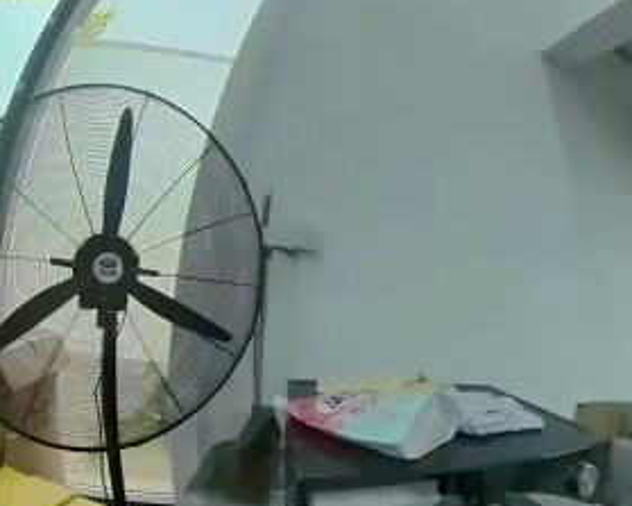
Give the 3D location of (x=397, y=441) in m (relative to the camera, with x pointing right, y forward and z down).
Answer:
(0.089, 0.387, 0.236)

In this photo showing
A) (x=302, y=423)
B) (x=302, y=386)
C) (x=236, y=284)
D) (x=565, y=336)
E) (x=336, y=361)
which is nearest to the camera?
(x=302, y=423)

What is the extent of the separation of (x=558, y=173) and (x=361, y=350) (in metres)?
1.166

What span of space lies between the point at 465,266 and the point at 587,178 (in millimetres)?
857

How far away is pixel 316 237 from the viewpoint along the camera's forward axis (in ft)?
3.725

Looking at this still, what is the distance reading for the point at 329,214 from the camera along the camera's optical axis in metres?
1.148

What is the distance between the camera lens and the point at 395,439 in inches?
15.45

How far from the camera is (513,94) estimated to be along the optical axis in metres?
1.286

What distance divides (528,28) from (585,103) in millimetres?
469

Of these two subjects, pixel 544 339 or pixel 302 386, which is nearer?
pixel 302 386

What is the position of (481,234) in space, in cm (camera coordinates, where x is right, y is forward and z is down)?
(60.4, 120.6, -8.9)

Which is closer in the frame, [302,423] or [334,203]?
[302,423]

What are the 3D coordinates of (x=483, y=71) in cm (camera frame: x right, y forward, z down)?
(60.9, 127.3, -78.3)

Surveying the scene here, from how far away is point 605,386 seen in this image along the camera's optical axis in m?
1.215

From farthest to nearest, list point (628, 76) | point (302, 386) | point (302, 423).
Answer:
point (628, 76)
point (302, 386)
point (302, 423)

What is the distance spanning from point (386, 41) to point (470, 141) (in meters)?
0.485

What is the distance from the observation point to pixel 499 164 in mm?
1245

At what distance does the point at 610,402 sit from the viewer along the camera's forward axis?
1209 mm

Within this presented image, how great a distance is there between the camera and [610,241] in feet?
4.288

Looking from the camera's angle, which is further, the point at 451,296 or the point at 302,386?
the point at 451,296

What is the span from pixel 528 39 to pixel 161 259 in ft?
5.583

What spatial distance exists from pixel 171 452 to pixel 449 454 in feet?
3.006

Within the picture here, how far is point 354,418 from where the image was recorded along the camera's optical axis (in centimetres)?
46.3
